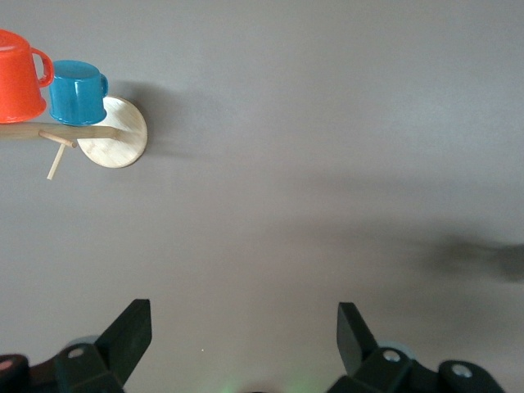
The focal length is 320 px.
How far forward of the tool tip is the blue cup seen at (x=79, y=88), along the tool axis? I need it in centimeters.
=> 28.3
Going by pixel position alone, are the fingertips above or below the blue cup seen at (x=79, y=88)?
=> Below.
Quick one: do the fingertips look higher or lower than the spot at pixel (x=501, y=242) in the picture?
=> Lower.
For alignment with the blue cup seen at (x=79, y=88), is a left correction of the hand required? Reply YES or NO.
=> YES.
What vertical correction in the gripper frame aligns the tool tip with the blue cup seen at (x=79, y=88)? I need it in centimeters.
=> up: 19.1
